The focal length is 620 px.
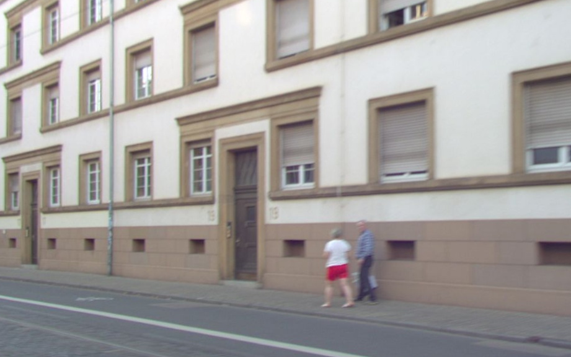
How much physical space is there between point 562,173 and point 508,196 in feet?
3.72

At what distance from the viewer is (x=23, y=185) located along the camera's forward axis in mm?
28376

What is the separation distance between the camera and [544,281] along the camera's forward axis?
1014cm

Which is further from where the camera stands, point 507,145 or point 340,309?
point 340,309

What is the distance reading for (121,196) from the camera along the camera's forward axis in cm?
2176

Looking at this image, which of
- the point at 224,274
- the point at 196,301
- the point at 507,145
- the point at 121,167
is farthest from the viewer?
the point at 121,167

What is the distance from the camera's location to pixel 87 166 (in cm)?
2432

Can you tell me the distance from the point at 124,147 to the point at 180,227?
4.21 metres

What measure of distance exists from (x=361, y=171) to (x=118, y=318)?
569 centimetres

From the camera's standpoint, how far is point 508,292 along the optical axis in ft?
34.9

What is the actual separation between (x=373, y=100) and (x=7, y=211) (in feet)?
72.1

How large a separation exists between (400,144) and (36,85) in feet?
64.2

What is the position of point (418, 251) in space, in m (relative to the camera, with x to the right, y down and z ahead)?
(2.78, 1.49, 12.61)

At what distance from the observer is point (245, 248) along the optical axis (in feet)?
55.8

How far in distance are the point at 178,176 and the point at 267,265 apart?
4776mm

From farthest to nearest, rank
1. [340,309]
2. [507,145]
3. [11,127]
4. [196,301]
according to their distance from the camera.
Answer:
[11,127]
[196,301]
[340,309]
[507,145]

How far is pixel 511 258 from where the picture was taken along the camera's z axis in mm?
10651

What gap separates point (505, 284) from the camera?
10.7 meters

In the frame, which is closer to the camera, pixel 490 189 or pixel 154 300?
pixel 490 189

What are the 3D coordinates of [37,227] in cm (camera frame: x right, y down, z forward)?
(-991, 201, 2694)

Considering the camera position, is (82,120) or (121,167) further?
(82,120)

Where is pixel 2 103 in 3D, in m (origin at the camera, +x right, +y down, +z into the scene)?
(-12.65, -3.26, 30.70)

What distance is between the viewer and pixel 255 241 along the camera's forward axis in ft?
55.1
